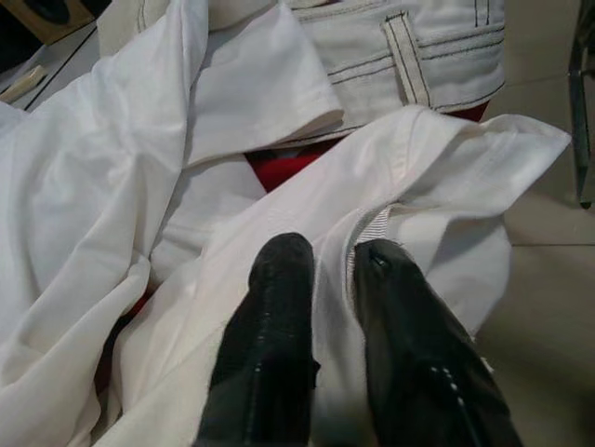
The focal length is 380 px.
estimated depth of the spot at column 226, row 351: 6.3 centimeters
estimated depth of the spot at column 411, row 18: 18.3 centimeters
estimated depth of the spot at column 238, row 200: 17.4 centimeters
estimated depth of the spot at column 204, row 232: 17.1 centimeters
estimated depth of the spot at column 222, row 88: 17.5 centimeters
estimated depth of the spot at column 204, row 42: 17.5 centimeters
